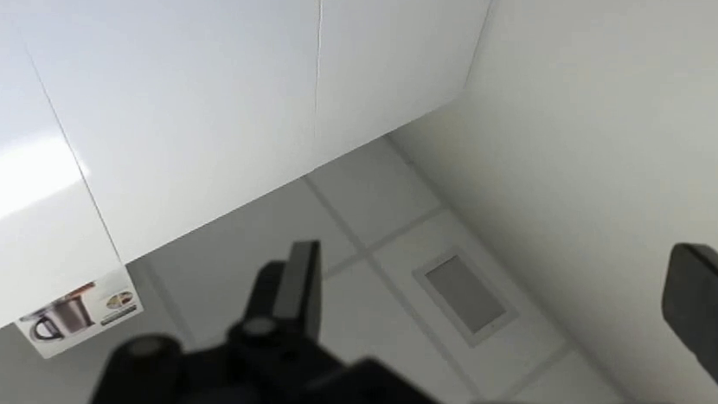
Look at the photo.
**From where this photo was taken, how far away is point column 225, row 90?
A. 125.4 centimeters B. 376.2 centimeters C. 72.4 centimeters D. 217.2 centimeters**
A. 125.4 centimeters

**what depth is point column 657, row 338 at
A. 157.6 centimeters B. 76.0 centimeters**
A. 157.6 centimeters

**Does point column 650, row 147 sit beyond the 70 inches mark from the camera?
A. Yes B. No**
B. No

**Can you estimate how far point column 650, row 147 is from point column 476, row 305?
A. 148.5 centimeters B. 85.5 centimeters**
B. 85.5 centimeters

